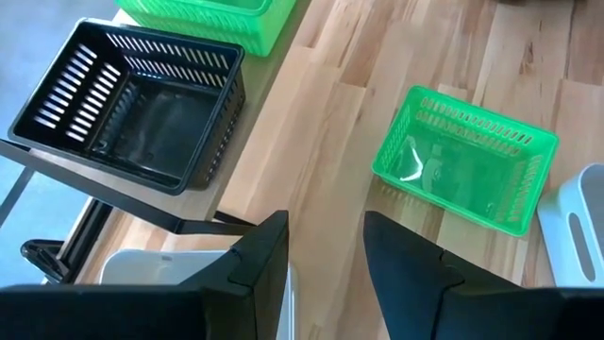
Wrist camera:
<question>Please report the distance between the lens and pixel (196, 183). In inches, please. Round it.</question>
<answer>9 inches.</answer>
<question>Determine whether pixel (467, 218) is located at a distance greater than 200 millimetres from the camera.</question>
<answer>Yes.</answer>
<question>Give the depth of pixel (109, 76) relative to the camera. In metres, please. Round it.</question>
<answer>0.28 metres.</answer>
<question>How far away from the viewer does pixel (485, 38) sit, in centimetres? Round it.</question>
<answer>41 centimetres.</answer>
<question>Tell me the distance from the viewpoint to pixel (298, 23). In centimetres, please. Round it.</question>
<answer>29 centimetres.</answer>
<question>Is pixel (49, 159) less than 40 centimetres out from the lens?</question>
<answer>Yes.</answer>
